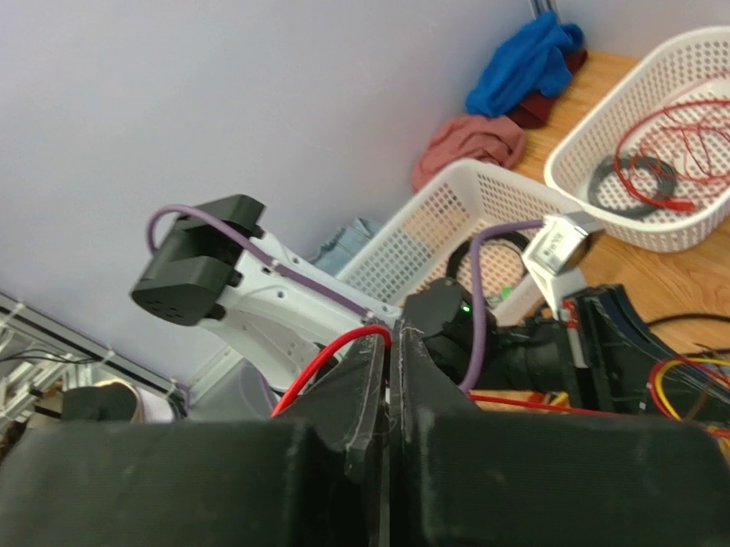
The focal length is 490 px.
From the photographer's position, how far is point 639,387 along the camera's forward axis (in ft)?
1.102

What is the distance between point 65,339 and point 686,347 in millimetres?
876

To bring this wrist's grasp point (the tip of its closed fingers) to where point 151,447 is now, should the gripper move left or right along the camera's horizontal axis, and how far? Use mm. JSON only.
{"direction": "left", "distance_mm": 20}

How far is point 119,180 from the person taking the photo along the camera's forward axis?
736 mm

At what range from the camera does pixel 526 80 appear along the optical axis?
2.801ft

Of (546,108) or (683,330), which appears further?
(546,108)

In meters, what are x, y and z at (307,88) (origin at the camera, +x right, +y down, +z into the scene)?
(-0.093, -0.302, 0.801)

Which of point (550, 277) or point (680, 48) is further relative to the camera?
point (680, 48)

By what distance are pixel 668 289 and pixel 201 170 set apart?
689 millimetres

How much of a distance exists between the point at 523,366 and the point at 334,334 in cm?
15.6

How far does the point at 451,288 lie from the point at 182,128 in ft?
1.785

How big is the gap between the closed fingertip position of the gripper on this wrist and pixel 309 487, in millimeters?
108

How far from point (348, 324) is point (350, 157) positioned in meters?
0.544

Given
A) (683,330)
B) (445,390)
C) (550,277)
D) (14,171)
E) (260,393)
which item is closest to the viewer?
(445,390)

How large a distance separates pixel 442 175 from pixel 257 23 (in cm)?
35.6

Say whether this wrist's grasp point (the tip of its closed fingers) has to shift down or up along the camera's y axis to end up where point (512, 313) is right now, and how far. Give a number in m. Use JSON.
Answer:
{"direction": "down", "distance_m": 0.034}

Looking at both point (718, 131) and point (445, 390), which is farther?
point (718, 131)

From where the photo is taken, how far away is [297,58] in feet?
2.528

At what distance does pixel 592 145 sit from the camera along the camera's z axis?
0.726 metres

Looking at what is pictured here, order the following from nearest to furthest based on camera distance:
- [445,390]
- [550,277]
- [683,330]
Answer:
1. [445,390]
2. [550,277]
3. [683,330]

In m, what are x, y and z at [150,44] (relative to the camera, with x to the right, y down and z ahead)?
(-0.290, -0.311, 0.671)

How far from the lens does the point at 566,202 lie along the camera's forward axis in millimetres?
625

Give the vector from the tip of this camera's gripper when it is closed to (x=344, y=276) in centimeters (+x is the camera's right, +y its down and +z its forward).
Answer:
(-3.6, -1.1, 61.5)

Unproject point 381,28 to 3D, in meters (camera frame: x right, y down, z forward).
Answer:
(0.028, -0.407, 0.809)

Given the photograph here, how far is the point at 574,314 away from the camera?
34.3 centimetres

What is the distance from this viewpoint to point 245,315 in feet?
1.537

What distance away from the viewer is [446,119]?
95.4 centimetres
